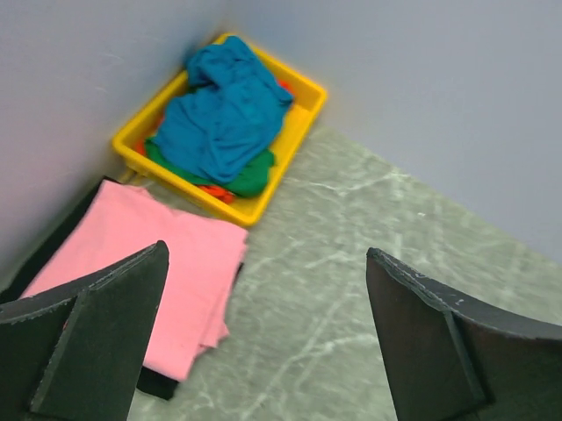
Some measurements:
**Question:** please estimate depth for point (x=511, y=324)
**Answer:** approximately 7.0 centimeters

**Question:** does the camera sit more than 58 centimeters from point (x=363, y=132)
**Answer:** yes

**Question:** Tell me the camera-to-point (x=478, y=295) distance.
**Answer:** approximately 68.8 centimeters

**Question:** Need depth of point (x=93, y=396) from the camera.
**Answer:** approximately 9.2 centimeters

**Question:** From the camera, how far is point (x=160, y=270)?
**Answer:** approximately 14.0 centimeters

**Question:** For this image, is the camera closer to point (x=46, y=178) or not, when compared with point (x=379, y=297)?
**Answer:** no

